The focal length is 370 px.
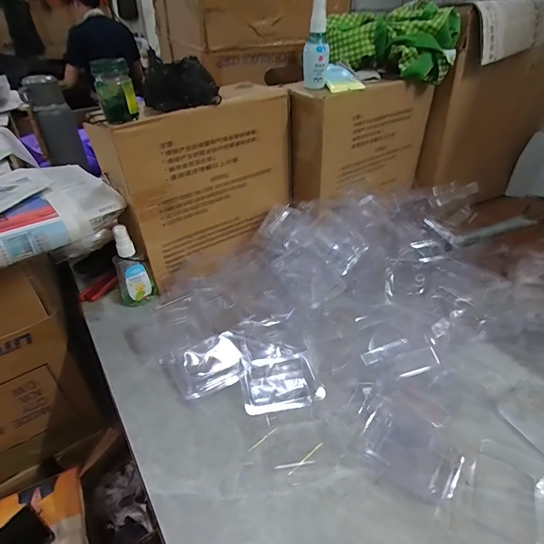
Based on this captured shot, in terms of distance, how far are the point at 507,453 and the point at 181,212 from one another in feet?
1.674

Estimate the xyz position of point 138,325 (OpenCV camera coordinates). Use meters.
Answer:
(-0.202, 0.080, 0.556)

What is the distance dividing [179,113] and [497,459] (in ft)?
1.818

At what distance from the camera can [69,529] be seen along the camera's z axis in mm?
576

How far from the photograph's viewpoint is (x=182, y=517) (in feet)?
1.134

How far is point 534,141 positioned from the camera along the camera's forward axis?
819mm

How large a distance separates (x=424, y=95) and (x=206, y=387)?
2.062 ft

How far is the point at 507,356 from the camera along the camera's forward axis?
1.593ft

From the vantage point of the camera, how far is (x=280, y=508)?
34.9 cm

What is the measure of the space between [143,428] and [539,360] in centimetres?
50.7

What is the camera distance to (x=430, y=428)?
1.343ft

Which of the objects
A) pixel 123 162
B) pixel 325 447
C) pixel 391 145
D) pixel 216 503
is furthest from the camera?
pixel 391 145

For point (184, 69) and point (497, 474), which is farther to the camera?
point (184, 69)

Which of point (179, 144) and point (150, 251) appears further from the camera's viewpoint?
point (150, 251)

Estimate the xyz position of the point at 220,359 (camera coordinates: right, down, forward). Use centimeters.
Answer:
(-6.6, 11.3, 47.5)

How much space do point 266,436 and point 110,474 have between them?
18.11 inches

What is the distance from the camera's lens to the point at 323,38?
1.818 ft

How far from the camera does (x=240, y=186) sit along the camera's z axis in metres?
0.608

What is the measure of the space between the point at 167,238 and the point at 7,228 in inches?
7.95

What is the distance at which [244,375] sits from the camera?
0.466m

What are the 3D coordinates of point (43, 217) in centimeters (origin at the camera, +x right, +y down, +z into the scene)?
(-29.6, -7.1, 47.8)

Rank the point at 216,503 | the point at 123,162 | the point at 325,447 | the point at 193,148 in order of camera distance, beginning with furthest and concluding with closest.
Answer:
the point at 193,148, the point at 123,162, the point at 325,447, the point at 216,503

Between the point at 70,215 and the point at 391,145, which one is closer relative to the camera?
the point at 70,215
